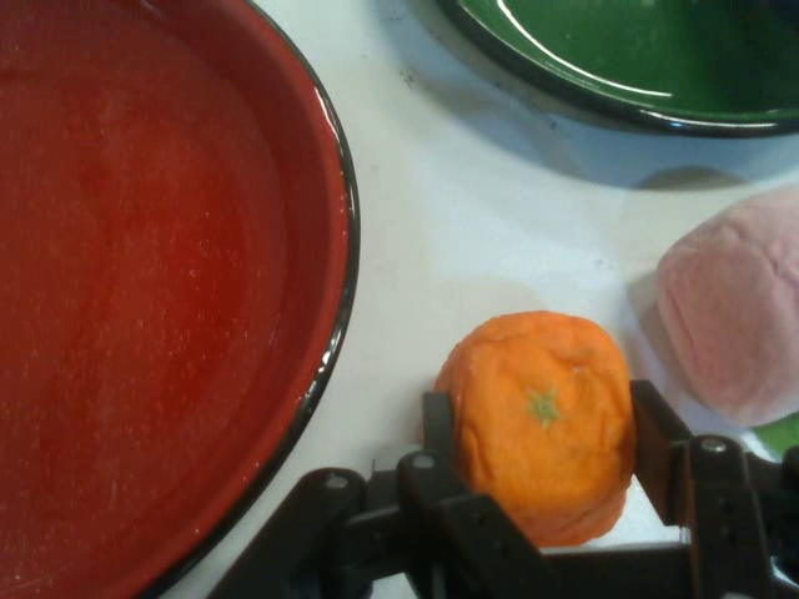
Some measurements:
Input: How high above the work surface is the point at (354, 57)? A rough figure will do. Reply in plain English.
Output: It's 0.00m up.
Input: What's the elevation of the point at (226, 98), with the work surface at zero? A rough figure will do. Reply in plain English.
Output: It's 0.02m up.
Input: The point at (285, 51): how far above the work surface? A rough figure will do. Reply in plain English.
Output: Its height is 0.04m.
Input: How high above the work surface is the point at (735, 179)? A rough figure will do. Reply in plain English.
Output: It's 0.00m up.
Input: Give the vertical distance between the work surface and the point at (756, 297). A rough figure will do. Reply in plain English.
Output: Its height is 0.05m.
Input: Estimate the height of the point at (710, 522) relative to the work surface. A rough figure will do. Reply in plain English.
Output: It's 0.13m up.
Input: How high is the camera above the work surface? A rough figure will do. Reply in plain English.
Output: It's 0.24m up.
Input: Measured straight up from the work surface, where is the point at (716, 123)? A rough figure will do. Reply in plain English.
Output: Its height is 0.03m.
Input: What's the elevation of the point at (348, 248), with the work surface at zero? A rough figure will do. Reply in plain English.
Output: It's 0.04m up.
